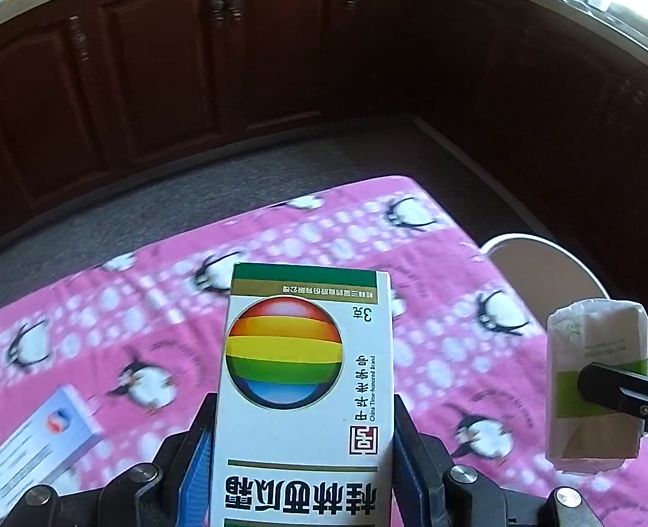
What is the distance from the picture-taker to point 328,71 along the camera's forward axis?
1.215 meters

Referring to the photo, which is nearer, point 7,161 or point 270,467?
point 270,467

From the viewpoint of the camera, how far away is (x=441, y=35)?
1.184m

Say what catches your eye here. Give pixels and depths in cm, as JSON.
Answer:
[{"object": "bin", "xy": [542, 260], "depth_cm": 50.8}, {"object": "pink tabletop", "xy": [8, 344], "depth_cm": 23.7}, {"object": "rainbow-printed box", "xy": [305, 428], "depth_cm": 9.1}]

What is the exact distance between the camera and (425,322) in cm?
28.9

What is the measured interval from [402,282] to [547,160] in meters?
1.048

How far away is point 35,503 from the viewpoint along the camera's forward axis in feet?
0.164

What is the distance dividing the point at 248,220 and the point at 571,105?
106.8 cm

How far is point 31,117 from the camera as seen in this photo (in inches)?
30.11

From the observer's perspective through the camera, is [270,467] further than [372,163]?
No

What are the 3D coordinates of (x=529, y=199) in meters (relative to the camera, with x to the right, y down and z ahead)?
(0.724, -0.246, 1.160)

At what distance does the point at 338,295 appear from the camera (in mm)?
111

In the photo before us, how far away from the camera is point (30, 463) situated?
0.541ft

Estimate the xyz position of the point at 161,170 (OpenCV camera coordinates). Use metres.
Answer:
(-0.551, -0.338, 1.173)

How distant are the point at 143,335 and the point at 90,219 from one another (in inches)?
41.71

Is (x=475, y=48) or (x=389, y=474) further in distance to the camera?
(x=475, y=48)

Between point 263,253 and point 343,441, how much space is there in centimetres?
24.6

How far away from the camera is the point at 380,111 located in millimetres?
1473
